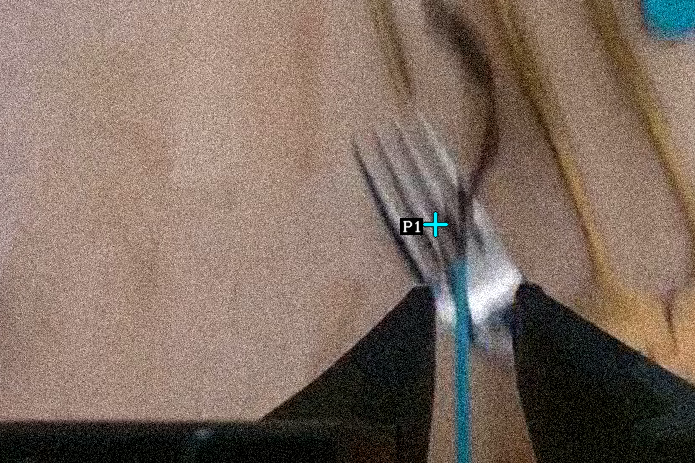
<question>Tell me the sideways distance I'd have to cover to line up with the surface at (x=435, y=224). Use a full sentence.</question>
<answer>The left-right offset of the surface at (x=435, y=224) with respect to the end effector is 9 millimeters to the left.</answer>
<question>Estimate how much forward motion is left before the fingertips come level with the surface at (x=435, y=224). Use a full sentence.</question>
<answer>Only counting the approach direction, the surface at (x=435, y=224) is forward of the fingertip plane by 51 millimeters.</answer>
